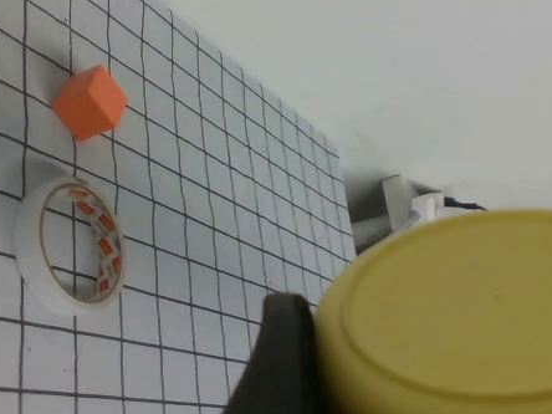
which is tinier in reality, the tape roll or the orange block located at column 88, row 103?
the orange block
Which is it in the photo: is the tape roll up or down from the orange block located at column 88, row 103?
down
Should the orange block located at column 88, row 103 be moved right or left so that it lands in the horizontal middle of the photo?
right
